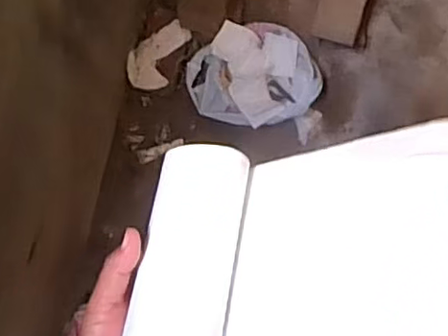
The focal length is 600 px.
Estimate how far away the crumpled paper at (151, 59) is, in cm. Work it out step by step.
Edge pixels: (176, 19), (140, 90)
Actual size ~ 21.6 cm
Size in the image = sqrt((176 - 140)**2 + (90 - 19)**2) = 80 px
Distance from the camera = focal length * actual size / size in the image = 600 * 21.6 / 80 = 162.0 cm
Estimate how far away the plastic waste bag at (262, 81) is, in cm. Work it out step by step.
Edge pixels: (185, 76), (322, 76)
Actual size ~ 36.1 cm
Size in the image = 322 - 185 = 137 px
Distance from the camera = focal length * actual size / size in the image = 600 * 36.1 / 137 = 158.1 cm
